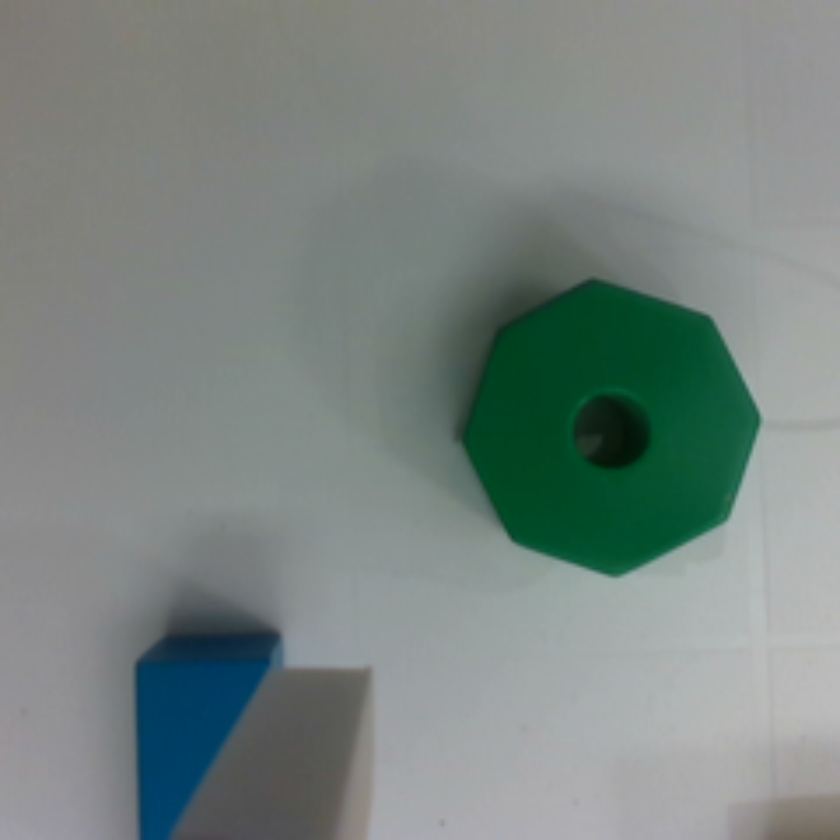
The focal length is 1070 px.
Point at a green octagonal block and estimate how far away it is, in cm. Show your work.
Location: (610, 432)
Opposite edges: (480, 385), (739, 472)
Size in pixels = sqrt((739 - 480)^2 + (472 - 385)^2) = 273 px
Real size: about 5.8 cm
Distance from the camera = focal length * real size / size in pixels = 1070 * 5.8 / 273 = 22.7 cm
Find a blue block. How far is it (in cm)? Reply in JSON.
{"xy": [197, 680], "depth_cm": 23.2}
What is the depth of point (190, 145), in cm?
25.8
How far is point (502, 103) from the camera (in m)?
0.258
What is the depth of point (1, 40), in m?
0.258
